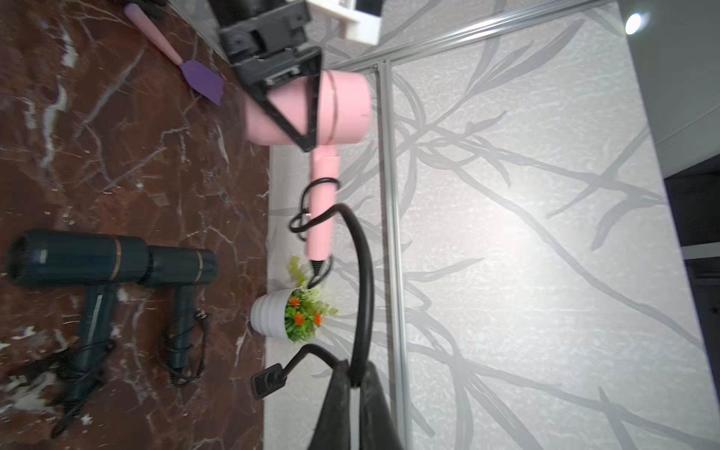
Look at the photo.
What's nearer the camera in this picture, the point at x=535, y=80 or the point at x=86, y=312?
The point at x=86, y=312.
Along the viewing direction, how far away is the point at x=168, y=112? A rough figure will do. Say it as you would aloud.
Fifty centimetres.
Checking: how far is the point at x=437, y=410 from my camera right now? A rough figure will do. Say it as you would aloud.
Sixty centimetres.
Tell me how far into the scene the point at x=77, y=120 sits, measured from the camera. A rough figure will do. Say it as you would aloud.
Thirty-seven centimetres.
Looking at this photo, what's the depth of the point at x=264, y=333? A rough figure will do. Say it as you would aloud.
Sixty-five centimetres.
